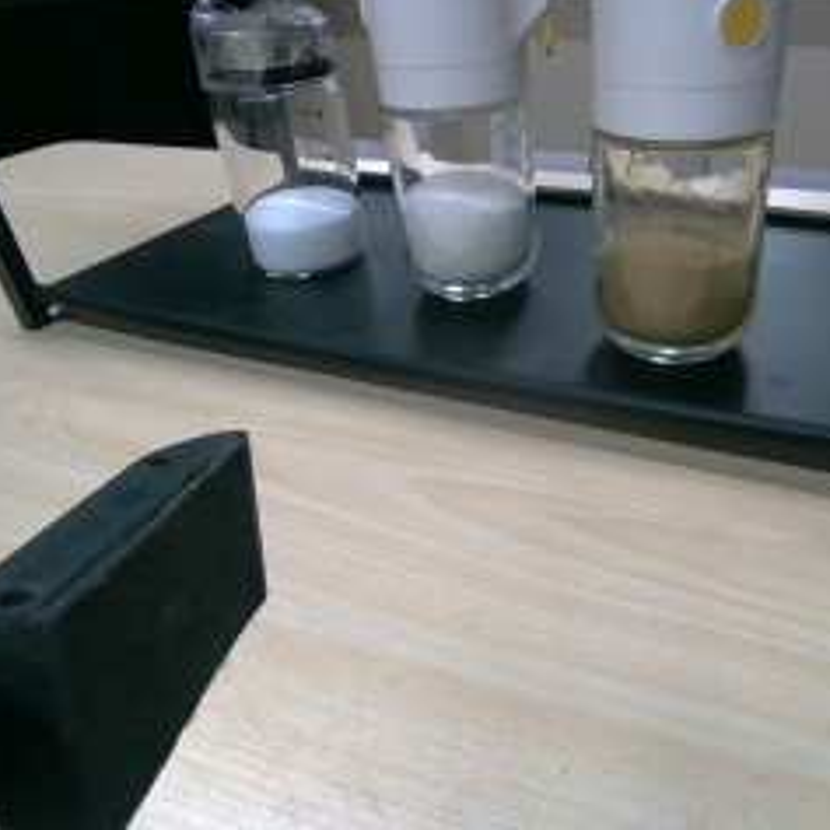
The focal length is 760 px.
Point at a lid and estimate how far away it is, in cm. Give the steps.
Location: (260, 47)
Edges: (195, 43), (331, 36)
Size in pixels = √((331 − 195)² + (43 − 36)²) = 136 px
Physical size ≈ 5.5 cm
Distance from the camera = focal length × physical size ÷ size in pixels = 760 × 5.5 ÷ 136 = 30.7 cm
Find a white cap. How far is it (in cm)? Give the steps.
Location: (688, 43)
Edges: (593, 66), (782, 66)
Size in pixels = 782 − 593 = 189 px
Physical size ≈ 5.6 cm
Distance from the camera = focal length × physical size ÷ size in pixels = 760 × 5.6 ÷ 189 = 22.5 cm
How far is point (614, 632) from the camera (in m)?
0.19
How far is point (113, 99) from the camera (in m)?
1.46
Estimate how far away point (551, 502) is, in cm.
23.6
